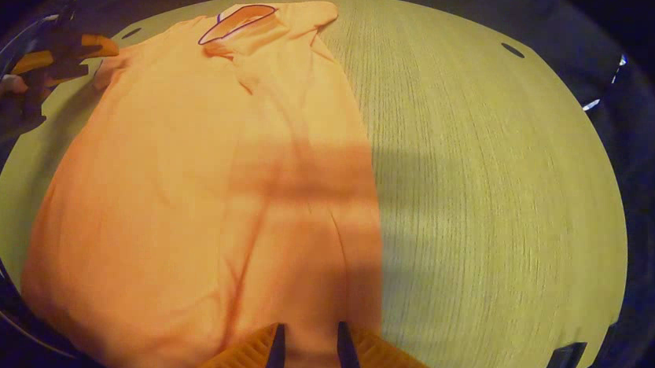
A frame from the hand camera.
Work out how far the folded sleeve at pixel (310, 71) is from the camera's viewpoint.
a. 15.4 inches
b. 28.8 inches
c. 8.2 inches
c
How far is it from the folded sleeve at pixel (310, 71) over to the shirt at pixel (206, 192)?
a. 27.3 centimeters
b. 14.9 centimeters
b
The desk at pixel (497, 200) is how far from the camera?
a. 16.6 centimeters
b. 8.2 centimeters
a
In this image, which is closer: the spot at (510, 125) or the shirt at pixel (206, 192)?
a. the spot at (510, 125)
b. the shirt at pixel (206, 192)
b
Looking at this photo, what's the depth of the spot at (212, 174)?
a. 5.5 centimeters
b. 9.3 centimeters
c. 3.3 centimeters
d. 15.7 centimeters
d
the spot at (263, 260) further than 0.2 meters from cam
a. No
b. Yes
a
